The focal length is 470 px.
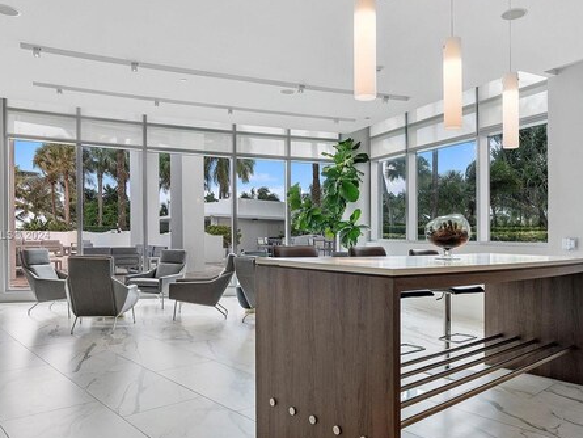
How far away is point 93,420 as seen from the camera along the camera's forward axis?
2.81 metres

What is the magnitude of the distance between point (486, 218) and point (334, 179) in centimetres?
267

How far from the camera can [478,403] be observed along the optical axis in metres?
3.09

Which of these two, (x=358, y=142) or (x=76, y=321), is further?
(x=358, y=142)

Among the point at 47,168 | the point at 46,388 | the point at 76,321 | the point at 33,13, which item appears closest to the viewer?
the point at 46,388

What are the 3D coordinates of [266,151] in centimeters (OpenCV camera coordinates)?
(-49, -133, 931)

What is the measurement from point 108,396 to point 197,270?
685 cm

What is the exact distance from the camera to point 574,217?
4882 millimetres

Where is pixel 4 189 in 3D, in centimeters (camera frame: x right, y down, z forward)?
(-461, -47, 763)

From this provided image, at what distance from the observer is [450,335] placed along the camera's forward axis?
4.76 m

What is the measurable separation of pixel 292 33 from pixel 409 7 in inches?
43.7

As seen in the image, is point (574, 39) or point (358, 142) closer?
point (574, 39)

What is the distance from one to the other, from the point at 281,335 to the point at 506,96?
2630 millimetres

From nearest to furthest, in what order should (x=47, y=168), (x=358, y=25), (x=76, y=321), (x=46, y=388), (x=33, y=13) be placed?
(x=358, y=25), (x=46, y=388), (x=33, y=13), (x=76, y=321), (x=47, y=168)

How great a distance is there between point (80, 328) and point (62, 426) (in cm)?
313

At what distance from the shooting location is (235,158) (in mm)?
9028

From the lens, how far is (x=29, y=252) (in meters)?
6.73

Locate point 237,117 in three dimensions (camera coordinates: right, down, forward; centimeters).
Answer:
(-89, -168, 784)

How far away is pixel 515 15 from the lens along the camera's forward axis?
3.95 m

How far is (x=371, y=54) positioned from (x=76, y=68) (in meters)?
4.15

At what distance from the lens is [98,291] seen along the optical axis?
5369mm

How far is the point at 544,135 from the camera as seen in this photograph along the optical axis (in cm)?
591

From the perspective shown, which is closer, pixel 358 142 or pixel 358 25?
pixel 358 25
